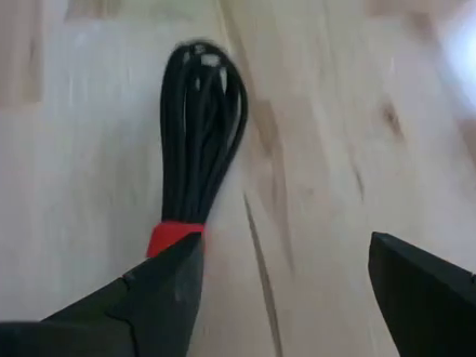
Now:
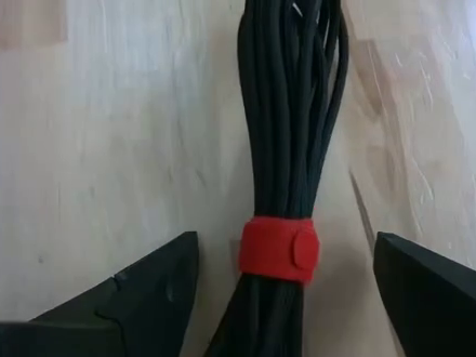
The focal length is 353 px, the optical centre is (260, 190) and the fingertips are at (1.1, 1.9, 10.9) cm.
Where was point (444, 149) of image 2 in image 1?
[315, 180]
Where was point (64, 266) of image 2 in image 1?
[29, 264]
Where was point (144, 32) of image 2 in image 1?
[100, 95]
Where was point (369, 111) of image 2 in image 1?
[262, 152]
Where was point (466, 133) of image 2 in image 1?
[333, 168]
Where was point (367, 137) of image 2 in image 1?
[259, 171]
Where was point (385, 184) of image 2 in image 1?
[270, 204]
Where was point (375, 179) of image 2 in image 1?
[263, 200]
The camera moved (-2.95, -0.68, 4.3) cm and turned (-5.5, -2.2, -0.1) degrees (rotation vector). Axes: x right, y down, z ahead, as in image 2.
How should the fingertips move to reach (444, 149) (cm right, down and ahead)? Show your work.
In image 1: (315, 180)
Lens distortion: small
Corrected for the turn = (315, 180) rotated by (5.5, 2.2, 0.1) degrees = (329, 146)
Shift in x = 329 - 444 = -115 px
Pixels from centre = 329 - 260 = 69 px
Depth = (focal length * move right - pixels from centre * move ahead) / shift = (353 * (-2.95) - 69 * 4.3) / (-115) = (-1041.35 - 296.7) / (-115) = -1338.05 / (-115) = 11.6 cm
Right of the camera = (x - centre x) * depth / focal length = (444 - 260) * 11.6 / 353 = 6.0 cm
Down from the camera = (y - centre y) * depth / focal length = (149 - 190) * 11.6 / 353 = -1.3 cm
Offset = (right, down, depth) - fingertips = (6.0, -1.3, 11.6) - (1.1, 1.9, 10.9) = (4.9, -3.2, 0.7) cm
Would the fingertips close on that exact spot? no
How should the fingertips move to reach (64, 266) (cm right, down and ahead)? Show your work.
In image 1: (29, 264)
Lens distortion: small
Corrected for the turn = (29, 264) rotated by (5.5, 2.2, 0.1) degrees = (51, 228)
Shift in y = 228 - 266 = -38 px
Pixels from centre = 228 - 190 = 38 px
Depth = (focal length * move down - pixels from centre * move ahead) / shift = (353 * (-0.68) - 38 * 4.3) / (-38) = (-240.04 - 163.4) / (-38) = -403.44 / (-38) = 10.6 cm
Right of the camera = (x - centre x) * depth / focal length = (64 - 260) * 10.6 / 353 = -5.9 cm
Down from the camera = (y - centre y) * depth / focal length = (266 - 190) * 10.6 / 353 = 2.3 cm
Offset = (right, down, depth) - fingertips = (-5.9, 2.3, 10.6) - (1.1, 1.9, 10.9) = (-7.0, 0.4, -0.3) cm
Would the fingertips close on that exact spot? no
